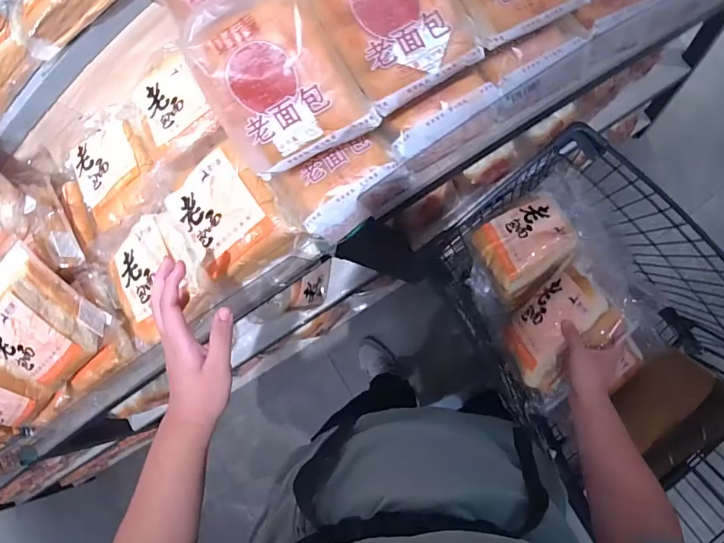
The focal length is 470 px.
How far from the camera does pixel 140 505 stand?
14.92 inches

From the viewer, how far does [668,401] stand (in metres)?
0.674

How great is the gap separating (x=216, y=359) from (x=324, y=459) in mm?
141

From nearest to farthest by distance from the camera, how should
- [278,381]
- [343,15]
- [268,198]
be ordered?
1. [343,15]
2. [268,198]
3. [278,381]

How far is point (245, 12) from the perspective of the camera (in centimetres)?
41.1

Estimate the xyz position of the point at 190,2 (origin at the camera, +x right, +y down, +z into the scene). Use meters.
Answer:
(-0.208, -0.322, 0.468)

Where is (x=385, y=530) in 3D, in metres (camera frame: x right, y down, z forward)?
(0.018, 0.206, 0.332)

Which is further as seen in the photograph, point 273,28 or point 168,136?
point 168,136

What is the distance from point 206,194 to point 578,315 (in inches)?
21.78

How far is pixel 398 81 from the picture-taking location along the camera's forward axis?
43.8 cm

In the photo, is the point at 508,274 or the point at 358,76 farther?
the point at 508,274

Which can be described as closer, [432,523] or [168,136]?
[432,523]

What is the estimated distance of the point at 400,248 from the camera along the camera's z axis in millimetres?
942

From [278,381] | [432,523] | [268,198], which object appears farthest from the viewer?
[278,381]

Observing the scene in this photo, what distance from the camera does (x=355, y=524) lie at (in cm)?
34.6

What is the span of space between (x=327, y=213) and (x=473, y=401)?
1.039 metres

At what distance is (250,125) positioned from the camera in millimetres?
454

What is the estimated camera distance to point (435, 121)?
1.708ft

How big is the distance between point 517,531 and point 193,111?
2.211 ft

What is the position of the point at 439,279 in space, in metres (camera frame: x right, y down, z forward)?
(0.121, 0.012, 0.721)

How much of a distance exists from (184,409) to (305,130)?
0.303 meters

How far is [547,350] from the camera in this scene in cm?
66.8

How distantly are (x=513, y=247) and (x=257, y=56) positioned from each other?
554 millimetres
